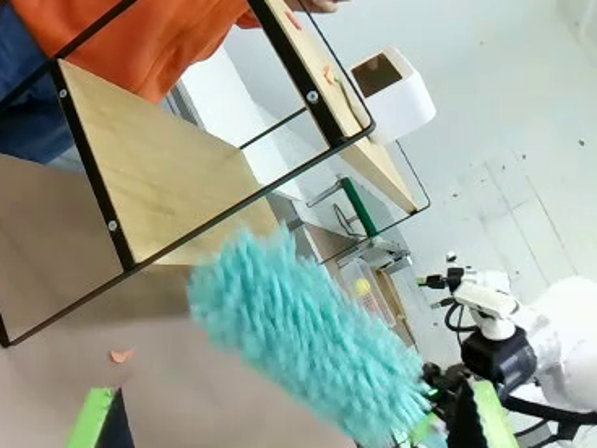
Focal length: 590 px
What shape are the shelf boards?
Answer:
The shelf boards are flat and rectangular.
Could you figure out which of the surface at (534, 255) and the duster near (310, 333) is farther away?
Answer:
the surface at (534, 255)
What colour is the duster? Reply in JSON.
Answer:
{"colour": "light blue"}
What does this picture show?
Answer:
A fluffy duster is held near a wooden shelf with a black metal frame, with a person in orange behind it and a white robot arm at the right.
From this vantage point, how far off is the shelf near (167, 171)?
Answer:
0.55 m
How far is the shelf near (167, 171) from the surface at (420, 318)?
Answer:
2.40 m
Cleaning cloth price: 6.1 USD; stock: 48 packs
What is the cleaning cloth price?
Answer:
6.1 USD
